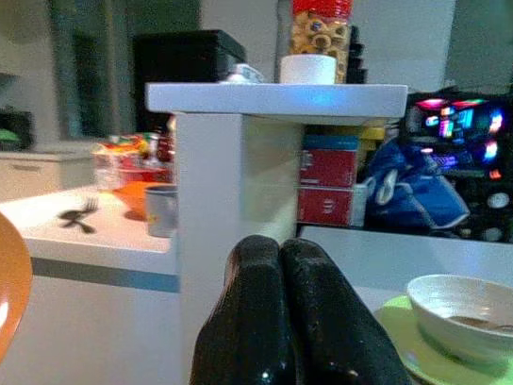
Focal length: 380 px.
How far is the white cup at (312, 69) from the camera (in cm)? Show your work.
Physical span: about 7.9 cm
Opposite edges: (280, 69), (336, 69)
Span in pixels = 336 - 280 = 56 px
Depth = focal length * physical span / span in pixels = 380 * 7.9 / 56 = 53.6 cm
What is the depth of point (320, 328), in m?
0.063
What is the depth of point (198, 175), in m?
0.506
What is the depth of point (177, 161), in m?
0.510
